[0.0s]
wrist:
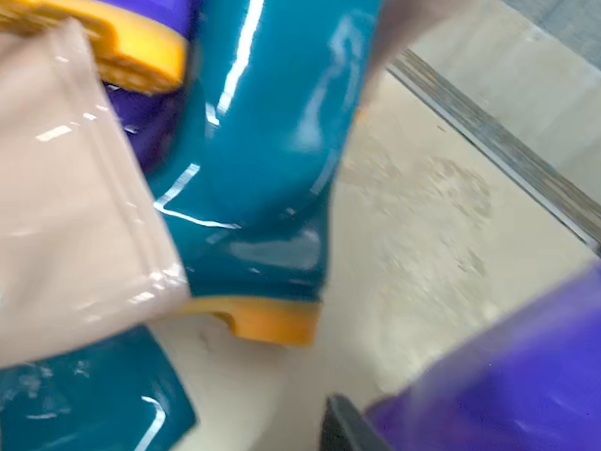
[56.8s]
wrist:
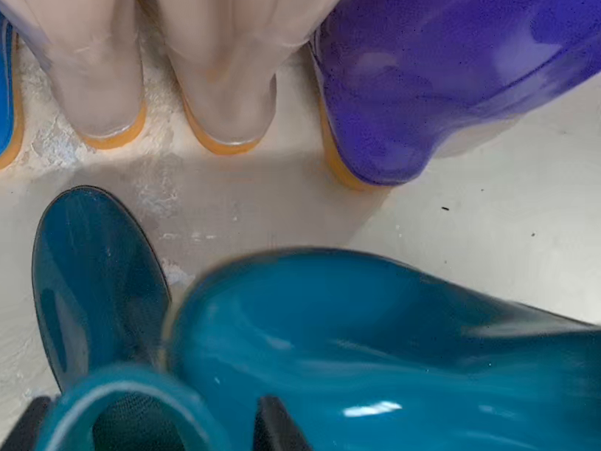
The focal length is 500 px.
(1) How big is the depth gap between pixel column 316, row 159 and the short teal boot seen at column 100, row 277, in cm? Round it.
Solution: The distance from the camera to pixel column 316, row 159 minus the distance to the short teal boot seen at column 100, row 277 comes out to 9cm.
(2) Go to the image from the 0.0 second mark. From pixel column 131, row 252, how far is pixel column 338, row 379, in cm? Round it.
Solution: Pixel column 338, row 379 lies at a distance from pixel column 131, row 252 of about 21cm.
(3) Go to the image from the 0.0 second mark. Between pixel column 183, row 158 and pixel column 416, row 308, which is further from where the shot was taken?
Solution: Checking pixel column 416, row 308 against pixel column 183, row 158, the farther from the camera turns out to be pixel column 416, row 308.
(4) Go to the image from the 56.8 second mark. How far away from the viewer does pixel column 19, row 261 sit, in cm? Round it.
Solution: In camera coordinates, pixel column 19, row 261 has a depth of 32cm.
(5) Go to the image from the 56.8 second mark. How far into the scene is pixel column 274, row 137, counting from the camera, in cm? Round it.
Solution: The distance from the camera to pixel column 274, row 137 is 37cm.
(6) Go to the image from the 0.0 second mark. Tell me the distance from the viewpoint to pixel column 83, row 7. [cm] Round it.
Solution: From where the picture was taken, pixel column 83, row 7 is about 23cm away.
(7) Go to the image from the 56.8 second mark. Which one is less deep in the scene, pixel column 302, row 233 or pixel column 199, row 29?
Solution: Comparing pixel column 302, row 233 with pixel column 199, row 29, the nearer to the camera is pixel column 199, row 29.
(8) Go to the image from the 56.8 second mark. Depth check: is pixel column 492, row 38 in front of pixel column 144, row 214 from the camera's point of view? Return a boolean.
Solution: true
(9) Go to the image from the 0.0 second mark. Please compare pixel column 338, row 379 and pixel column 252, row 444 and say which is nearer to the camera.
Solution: When pixel column 338, row 379 and pixel column 252, row 444 are compared by distance to the camera, the closer is pixel column 252, row 444.
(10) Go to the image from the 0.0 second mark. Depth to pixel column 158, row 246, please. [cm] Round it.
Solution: Pixel column 158, row 246 sits 26cm from the camera.
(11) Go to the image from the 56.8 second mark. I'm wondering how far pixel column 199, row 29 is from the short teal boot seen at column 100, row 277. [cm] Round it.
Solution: Pixel column 199, row 29 lies at a distance from the short teal boot seen at column 100, row 277 of about 15cm.
